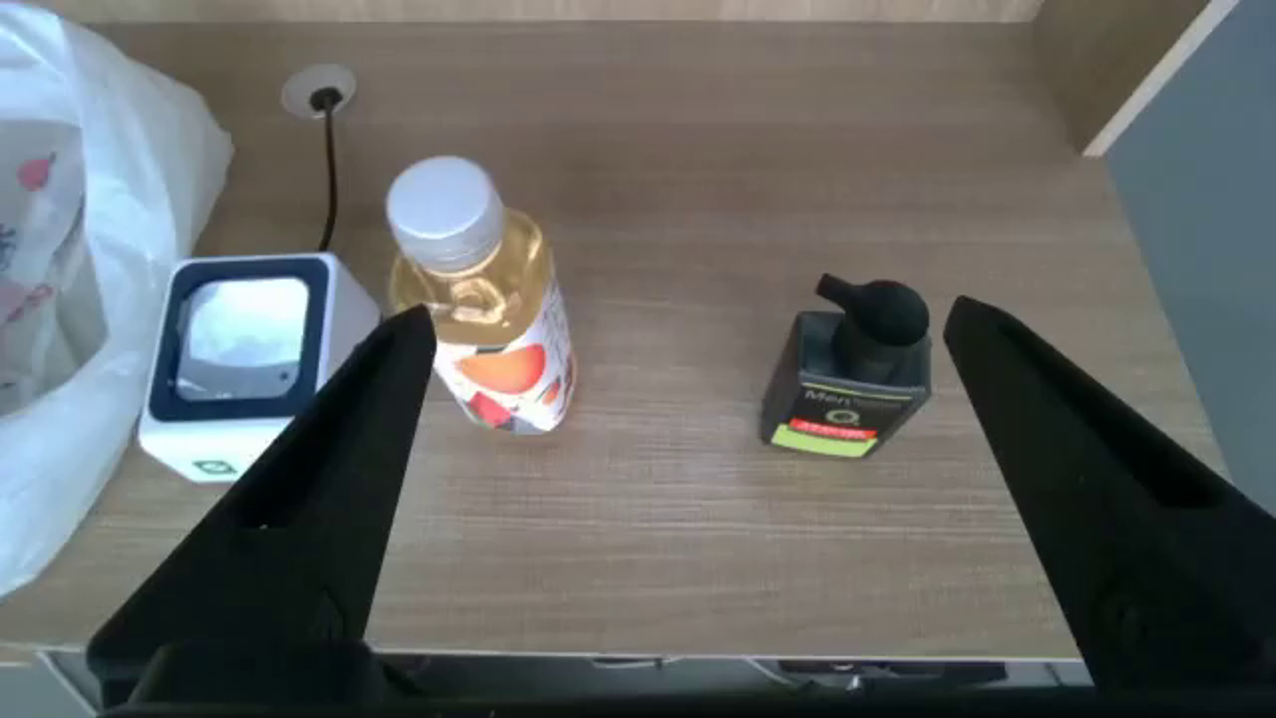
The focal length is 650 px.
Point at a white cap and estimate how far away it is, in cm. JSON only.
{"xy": [445, 210], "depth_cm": 23.2}
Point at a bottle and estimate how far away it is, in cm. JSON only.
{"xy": [471, 270], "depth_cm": 24.9}
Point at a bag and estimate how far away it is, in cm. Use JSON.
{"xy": [134, 142], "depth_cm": 38.5}
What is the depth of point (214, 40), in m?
0.520
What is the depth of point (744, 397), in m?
0.396
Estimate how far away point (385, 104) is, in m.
0.493
